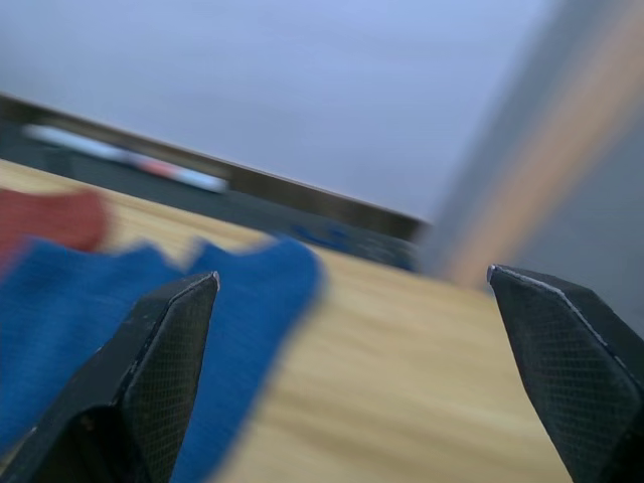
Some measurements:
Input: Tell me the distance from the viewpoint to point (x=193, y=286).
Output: About 87mm.
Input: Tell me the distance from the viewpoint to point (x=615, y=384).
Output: About 60mm.
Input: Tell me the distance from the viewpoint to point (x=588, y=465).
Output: About 66mm.
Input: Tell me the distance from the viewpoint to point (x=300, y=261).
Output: About 276mm.
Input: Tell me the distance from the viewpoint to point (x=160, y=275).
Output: About 248mm.
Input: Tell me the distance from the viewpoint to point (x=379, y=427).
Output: About 203mm.
